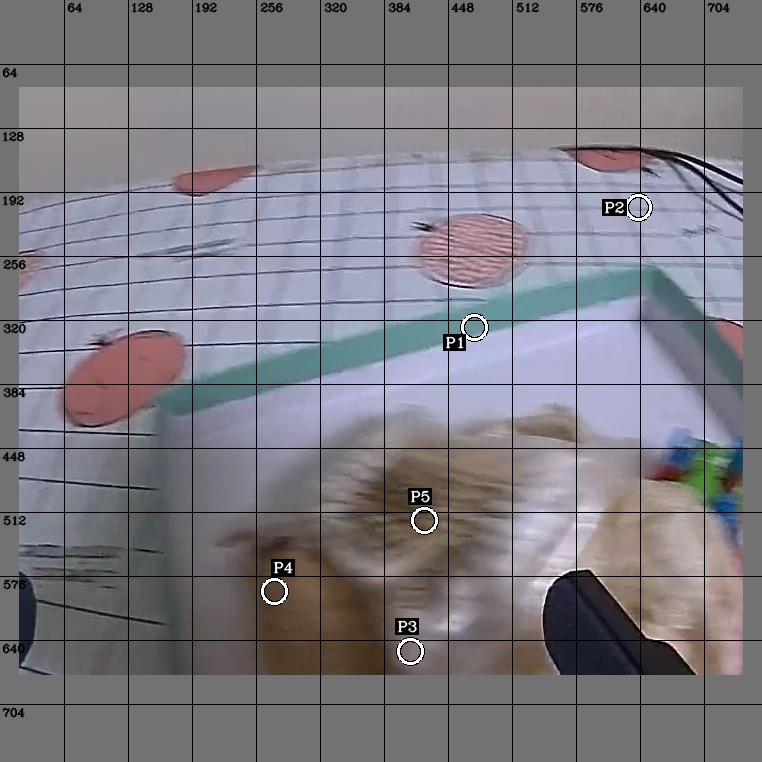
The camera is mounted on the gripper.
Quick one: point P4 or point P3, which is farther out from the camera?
Point P4.
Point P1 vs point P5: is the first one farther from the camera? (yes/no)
Yes.
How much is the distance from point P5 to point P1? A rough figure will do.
12 centimetres.
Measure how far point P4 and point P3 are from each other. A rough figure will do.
6 centimetres.
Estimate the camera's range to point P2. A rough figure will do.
35 centimetres.
